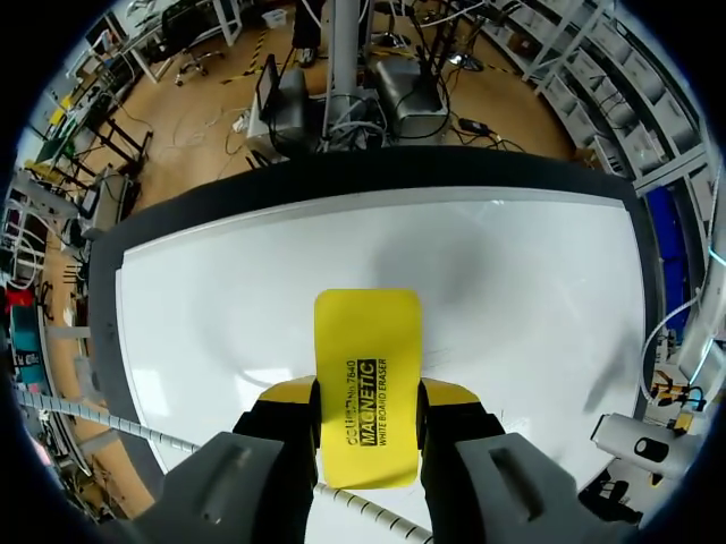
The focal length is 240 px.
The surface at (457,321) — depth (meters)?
Roughly 0.204 meters.
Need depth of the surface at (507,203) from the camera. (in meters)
Somewhere near 0.223 meters.
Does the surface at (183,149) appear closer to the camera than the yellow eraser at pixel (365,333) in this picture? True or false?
False
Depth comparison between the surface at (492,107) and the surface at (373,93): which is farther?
The surface at (492,107) lies farther out.
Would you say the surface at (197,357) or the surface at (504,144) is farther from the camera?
That would be the surface at (504,144).
